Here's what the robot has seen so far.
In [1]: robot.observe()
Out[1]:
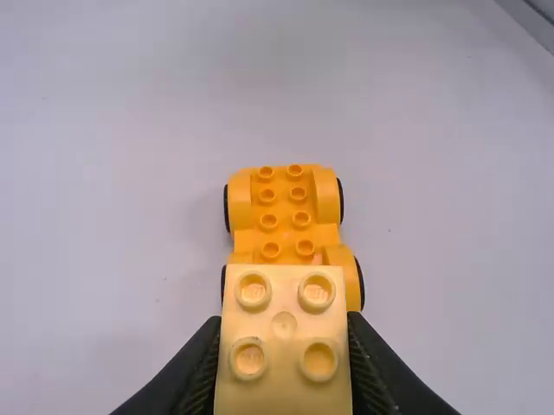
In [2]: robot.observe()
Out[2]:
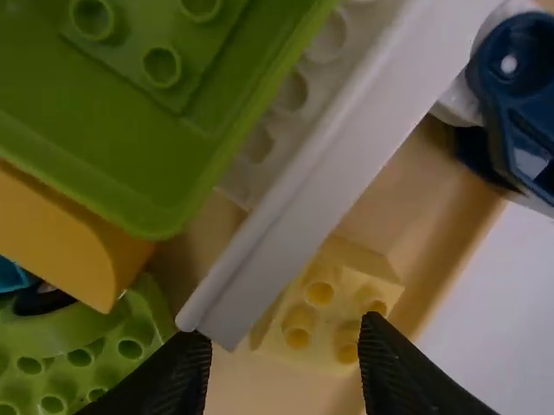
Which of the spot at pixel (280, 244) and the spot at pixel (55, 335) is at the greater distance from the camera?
The spot at pixel (55, 335).
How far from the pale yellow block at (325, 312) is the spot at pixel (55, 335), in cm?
7.1cm.
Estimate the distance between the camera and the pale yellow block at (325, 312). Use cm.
9.2cm.
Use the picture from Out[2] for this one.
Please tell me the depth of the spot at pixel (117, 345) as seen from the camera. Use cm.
9.7cm.
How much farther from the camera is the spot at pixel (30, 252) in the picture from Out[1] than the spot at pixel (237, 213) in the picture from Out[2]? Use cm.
7.6cm.
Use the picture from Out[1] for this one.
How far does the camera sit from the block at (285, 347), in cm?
8.2cm.
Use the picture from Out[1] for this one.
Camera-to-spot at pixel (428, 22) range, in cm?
33.1cm.
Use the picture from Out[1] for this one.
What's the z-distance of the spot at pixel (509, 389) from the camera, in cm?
14.4cm.
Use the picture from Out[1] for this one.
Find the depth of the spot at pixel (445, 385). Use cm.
14.5cm.
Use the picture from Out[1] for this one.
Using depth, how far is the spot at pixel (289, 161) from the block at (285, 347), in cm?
15.4cm.
